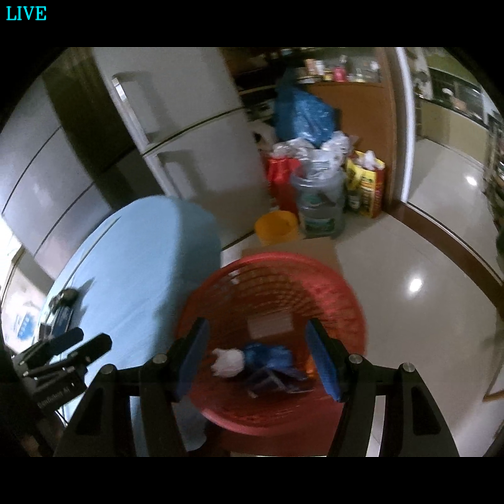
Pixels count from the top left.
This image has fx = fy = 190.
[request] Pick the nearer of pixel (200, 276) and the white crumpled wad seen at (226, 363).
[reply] white crumpled wad seen at (226, 363)
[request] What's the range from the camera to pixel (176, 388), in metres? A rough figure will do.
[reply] 0.06
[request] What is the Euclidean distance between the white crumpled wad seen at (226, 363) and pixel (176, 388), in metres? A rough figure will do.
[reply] 0.21
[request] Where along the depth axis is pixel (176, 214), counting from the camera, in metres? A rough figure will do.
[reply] 0.36
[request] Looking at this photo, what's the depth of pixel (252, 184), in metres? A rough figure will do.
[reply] 0.97
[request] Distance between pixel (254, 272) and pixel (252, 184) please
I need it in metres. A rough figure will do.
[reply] 0.81
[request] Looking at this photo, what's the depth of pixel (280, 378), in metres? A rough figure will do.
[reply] 0.23
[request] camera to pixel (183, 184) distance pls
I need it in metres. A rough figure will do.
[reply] 0.79
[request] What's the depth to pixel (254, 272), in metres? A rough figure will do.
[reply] 0.30
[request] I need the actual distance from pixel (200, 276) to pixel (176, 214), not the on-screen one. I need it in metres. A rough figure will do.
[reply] 0.15
